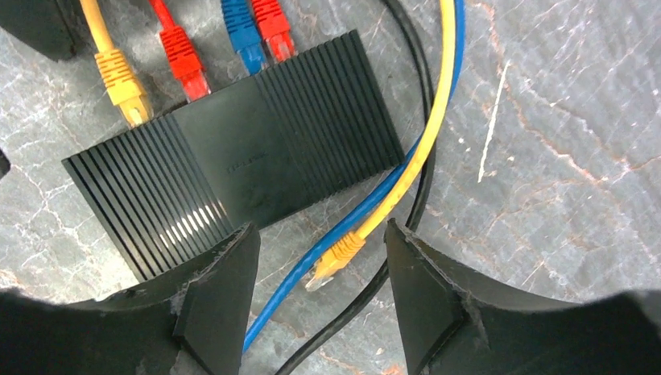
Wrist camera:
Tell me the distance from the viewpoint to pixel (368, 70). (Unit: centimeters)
15.9 cm
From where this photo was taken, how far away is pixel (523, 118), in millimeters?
204 mm
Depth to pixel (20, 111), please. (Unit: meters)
0.161 m
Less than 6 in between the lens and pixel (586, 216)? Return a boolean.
false
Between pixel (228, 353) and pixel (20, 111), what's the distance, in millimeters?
156 mm
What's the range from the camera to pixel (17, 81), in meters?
0.159 m
